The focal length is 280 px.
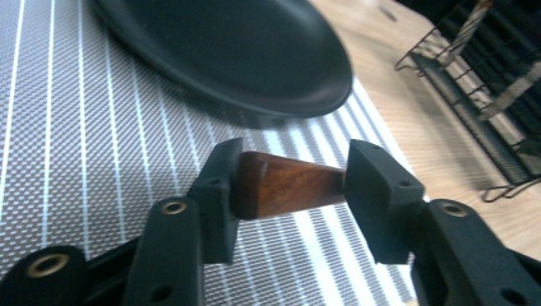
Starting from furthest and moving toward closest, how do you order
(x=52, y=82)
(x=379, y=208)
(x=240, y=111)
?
(x=240, y=111), (x=52, y=82), (x=379, y=208)

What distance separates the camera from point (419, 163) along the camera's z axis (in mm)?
274

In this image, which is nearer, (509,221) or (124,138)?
(124,138)

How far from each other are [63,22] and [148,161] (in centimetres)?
9.9

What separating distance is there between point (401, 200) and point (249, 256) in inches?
3.39

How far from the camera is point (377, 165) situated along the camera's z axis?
8.4cm

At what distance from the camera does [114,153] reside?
131mm

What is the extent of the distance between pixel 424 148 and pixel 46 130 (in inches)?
12.49

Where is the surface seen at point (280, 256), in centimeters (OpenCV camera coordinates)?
(0.5, 5.4, 14.4)

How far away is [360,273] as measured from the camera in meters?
0.16

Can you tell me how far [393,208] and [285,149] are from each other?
0.12 meters

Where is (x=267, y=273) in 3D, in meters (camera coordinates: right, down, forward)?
(-0.002, 0.059, 0.136)

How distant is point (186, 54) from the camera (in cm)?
18.2

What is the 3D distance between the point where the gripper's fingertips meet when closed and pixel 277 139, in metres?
0.08

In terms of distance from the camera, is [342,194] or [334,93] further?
[334,93]

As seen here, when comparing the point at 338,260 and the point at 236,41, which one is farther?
the point at 236,41

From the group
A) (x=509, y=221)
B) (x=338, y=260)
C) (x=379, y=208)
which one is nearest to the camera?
(x=379, y=208)

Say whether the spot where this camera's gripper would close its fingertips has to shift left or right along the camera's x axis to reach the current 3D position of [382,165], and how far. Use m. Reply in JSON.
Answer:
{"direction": "right", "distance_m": 0.024}

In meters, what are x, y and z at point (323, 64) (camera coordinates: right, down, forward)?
(0.047, -0.080, 0.248)

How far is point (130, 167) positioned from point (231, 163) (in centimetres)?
7.0

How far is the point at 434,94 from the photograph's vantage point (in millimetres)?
409

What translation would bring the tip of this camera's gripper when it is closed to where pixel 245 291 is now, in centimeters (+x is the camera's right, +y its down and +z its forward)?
(-2.1, 5.6, 1.3)

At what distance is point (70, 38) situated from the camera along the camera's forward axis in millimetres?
153

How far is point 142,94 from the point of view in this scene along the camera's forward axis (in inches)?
6.15

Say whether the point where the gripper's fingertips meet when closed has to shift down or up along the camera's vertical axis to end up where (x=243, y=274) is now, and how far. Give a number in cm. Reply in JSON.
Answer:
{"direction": "down", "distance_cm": 5.0}

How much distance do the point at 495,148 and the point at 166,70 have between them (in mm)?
387

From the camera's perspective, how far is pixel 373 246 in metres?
0.08
